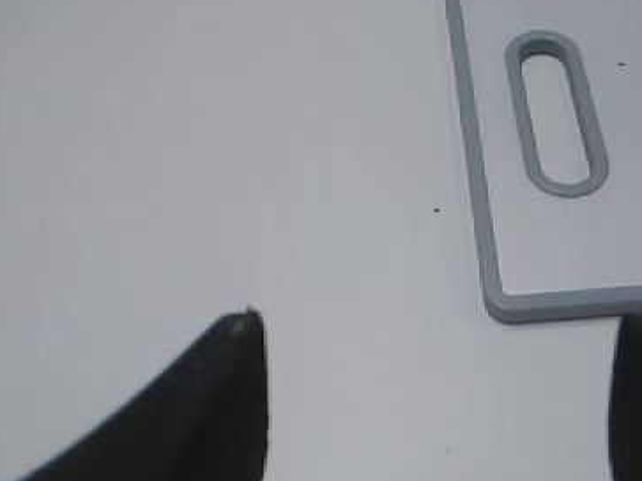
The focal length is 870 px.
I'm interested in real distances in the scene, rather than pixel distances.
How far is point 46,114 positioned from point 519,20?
0.26 m

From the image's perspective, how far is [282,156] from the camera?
44.4 cm

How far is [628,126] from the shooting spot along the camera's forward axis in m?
0.41

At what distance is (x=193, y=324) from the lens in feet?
1.30

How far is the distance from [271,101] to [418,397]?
0.607 feet

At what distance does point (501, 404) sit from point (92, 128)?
25.8cm

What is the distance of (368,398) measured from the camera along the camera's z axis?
366mm

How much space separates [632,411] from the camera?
0.348ft

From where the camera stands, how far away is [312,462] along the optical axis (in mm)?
355

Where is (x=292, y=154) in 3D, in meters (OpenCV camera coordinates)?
(-0.014, -0.044, 0.444)

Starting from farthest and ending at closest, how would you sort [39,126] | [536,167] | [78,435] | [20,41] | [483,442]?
[20,41] → [39,126] → [536,167] → [78,435] → [483,442]

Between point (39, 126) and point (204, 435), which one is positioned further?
point (39, 126)

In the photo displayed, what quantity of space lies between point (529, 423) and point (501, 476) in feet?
0.08

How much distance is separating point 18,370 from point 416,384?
0.17 m

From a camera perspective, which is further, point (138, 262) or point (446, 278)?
point (138, 262)

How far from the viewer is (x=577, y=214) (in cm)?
39.2

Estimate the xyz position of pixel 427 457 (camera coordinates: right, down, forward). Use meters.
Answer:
(0.042, 0.084, 0.349)

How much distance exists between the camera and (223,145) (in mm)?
453

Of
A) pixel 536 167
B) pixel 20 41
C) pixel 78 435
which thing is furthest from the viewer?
pixel 20 41

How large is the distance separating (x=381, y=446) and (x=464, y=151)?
153 mm

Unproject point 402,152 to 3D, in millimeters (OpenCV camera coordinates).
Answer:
(41, -44, 434)

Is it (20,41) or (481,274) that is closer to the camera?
(481,274)

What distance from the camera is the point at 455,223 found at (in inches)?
15.98
